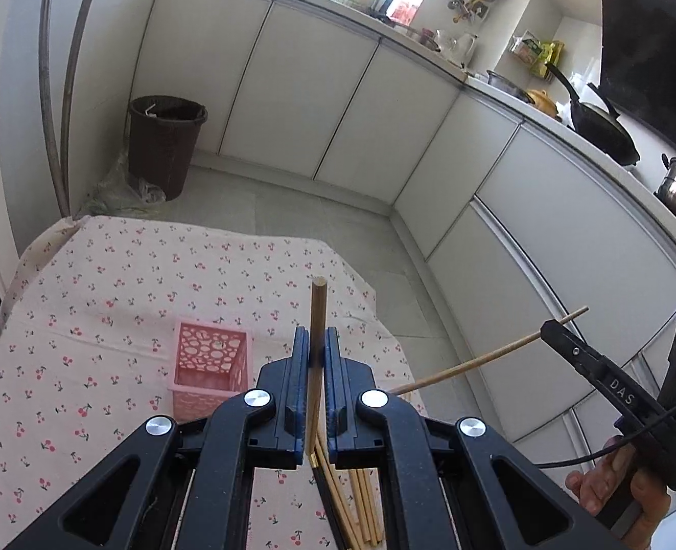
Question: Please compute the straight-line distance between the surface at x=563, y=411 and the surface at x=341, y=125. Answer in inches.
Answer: 47.2

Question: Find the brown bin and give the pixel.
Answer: x=166, y=144

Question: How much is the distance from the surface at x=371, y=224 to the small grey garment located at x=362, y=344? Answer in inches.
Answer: not in frame

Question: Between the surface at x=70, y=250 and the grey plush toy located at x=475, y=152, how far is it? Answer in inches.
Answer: no grey plush toy in view

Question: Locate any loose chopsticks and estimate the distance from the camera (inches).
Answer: x=359, y=503, 12.0 inches

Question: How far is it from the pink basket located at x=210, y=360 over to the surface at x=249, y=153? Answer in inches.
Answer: 39.5

